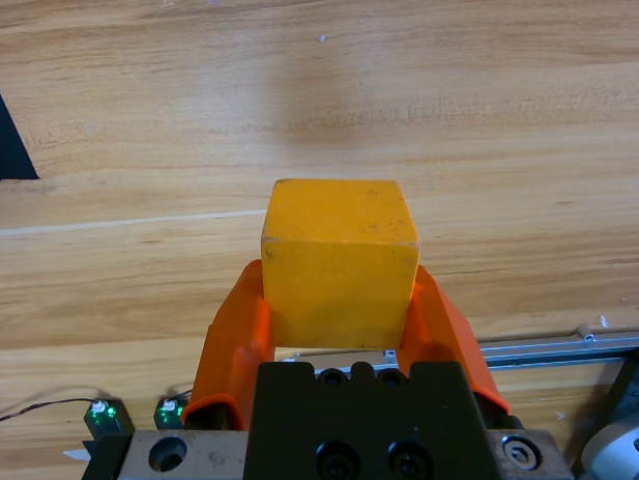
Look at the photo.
1. Range to pixel (x=66, y=205)? Use centimeters.
22 centimeters
2. Range to pixel (x=104, y=95)? Use centimeters.
19 centimeters
3. Range to pixel (x=106, y=192)? Use centimeters.
21 centimeters
4. Range to pixel (x=445, y=236)? Use centimeters.
24 centimeters
5. Range to pixel (x=139, y=243)? Use centimeters.
23 centimeters
6. Range to pixel (x=571, y=372)? Use centimeters.
31 centimeters
